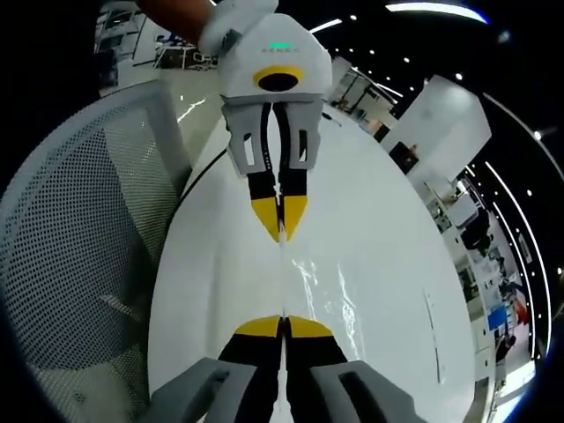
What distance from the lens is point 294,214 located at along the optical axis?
0.176 meters

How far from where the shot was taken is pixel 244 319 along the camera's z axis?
0.186 m

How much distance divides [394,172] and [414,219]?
46.2 centimetres

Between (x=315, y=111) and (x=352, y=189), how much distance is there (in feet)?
1.300

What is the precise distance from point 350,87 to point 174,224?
6.708 metres

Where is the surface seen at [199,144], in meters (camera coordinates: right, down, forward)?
(-0.162, -0.160, 0.317)

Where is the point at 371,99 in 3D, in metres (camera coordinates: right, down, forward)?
(2.776, -3.921, 4.322)

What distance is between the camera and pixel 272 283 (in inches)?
8.98

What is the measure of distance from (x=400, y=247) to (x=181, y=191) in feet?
1.755

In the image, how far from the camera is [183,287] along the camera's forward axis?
176 mm

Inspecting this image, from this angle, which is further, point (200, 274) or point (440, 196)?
point (440, 196)

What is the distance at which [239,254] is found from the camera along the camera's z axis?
9.11 inches

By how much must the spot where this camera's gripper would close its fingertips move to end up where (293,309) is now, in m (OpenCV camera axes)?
(0.003, 0.050, 0.090)

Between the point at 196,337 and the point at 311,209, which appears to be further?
the point at 311,209

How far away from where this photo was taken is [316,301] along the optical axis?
239 mm

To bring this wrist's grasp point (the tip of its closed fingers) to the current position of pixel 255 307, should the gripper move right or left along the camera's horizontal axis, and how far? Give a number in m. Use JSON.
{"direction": "left", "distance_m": 0.042}

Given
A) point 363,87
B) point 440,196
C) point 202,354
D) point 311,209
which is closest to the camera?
point 202,354

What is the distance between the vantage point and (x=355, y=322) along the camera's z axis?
0.243 metres

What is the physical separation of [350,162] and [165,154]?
1.970 ft

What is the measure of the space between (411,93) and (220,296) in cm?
409.0

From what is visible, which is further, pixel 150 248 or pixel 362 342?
pixel 362 342

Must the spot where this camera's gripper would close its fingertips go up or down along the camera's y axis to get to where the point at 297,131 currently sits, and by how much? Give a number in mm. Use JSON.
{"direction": "up", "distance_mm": 136}

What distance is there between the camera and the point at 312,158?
0.159m

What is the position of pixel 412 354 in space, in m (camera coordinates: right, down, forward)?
(0.271, 0.268, 0.244)

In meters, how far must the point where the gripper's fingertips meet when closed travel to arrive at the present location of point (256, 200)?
0.094

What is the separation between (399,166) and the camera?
88.93 inches

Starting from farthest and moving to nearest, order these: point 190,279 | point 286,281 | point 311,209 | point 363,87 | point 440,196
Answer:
point 363,87 → point 440,196 → point 311,209 → point 286,281 → point 190,279
